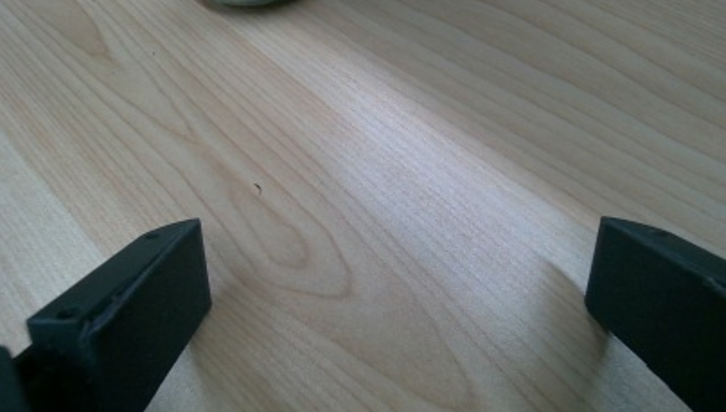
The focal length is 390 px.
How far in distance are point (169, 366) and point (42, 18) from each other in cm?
13.9

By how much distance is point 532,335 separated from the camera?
90 millimetres

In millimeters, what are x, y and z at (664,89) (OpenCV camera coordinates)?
(96, -37, 124)

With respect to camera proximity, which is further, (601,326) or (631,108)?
(631,108)

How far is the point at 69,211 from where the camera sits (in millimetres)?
101

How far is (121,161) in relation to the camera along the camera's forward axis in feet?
0.356

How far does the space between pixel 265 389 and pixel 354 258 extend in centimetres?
3.5

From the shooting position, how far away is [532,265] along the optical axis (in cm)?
9.7

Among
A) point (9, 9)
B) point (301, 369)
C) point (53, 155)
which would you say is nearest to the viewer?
point (301, 369)

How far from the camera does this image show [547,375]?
8.6 cm

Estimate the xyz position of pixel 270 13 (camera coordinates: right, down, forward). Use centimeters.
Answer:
(-3.3, -6.8, 13.7)

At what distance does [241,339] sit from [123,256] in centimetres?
3.4

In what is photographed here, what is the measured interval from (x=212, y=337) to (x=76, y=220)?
5.0 centimetres

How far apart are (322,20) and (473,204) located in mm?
84

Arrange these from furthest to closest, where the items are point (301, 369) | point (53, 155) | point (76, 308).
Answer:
point (53, 155)
point (301, 369)
point (76, 308)

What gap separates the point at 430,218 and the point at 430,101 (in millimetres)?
40

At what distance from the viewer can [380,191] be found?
10.6 cm

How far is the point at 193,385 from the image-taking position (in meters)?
0.084

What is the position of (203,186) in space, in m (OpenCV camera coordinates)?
(-0.043, -0.005, 0.106)

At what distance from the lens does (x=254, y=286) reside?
0.093 metres

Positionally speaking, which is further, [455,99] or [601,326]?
[455,99]

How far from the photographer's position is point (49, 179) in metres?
0.106
